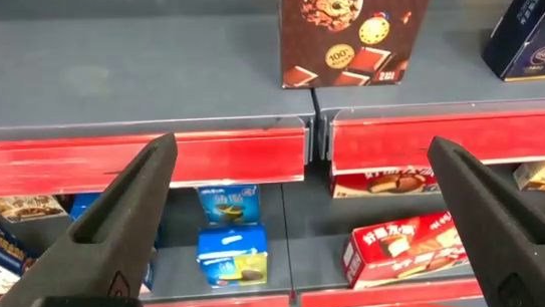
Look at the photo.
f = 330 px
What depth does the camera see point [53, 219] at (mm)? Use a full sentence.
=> The distance between the lens and point [53, 219] is 606 millimetres.
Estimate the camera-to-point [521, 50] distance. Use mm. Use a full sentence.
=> Measured from the camera, point [521, 50] is 225 millimetres away.
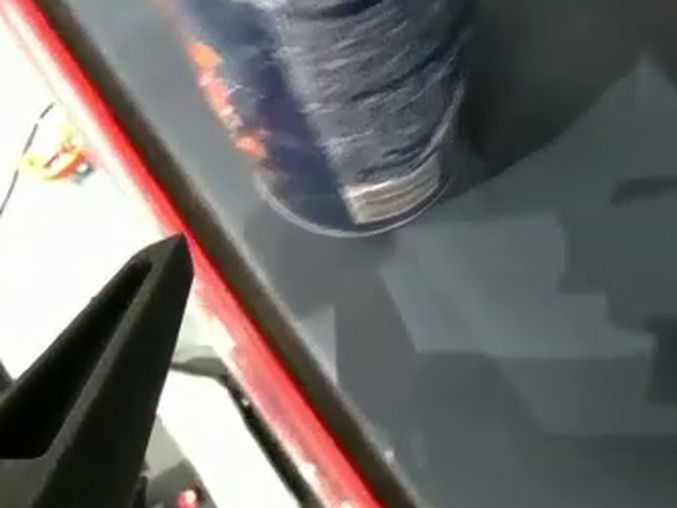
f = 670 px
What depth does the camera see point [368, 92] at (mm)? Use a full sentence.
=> The distance between the lens and point [368, 92] is 136 millimetres.
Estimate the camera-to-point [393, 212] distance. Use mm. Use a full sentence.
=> Measured from the camera, point [393, 212] is 200 millimetres away.
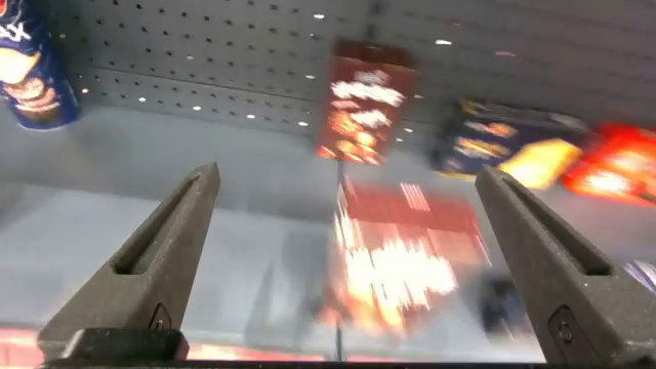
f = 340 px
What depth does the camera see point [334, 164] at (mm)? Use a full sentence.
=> The distance between the lens and point [334, 164] is 473 millimetres.
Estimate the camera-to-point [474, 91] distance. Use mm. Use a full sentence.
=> Measured from the camera, point [474, 91] is 448 millimetres away.
